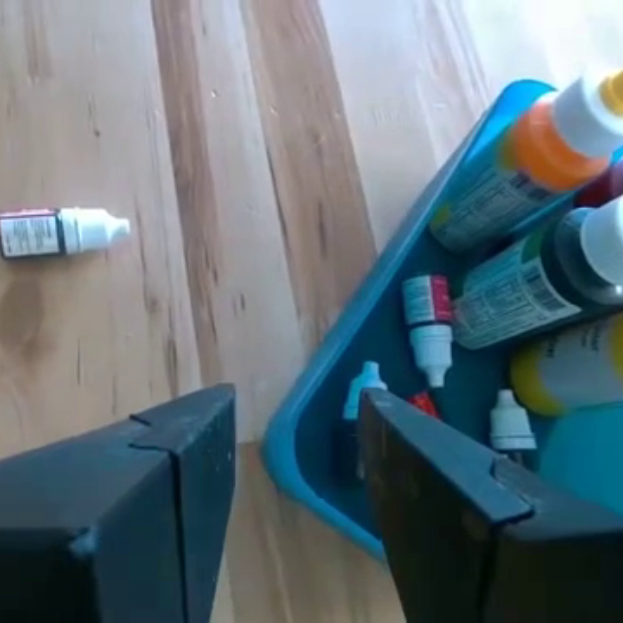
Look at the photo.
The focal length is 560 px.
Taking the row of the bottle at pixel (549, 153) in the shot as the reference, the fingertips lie below it.
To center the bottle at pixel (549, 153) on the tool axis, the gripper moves 9.3 cm right and 3.9 cm up.
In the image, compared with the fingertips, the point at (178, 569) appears lower.
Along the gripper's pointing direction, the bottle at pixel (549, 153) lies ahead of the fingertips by 10.6 cm.
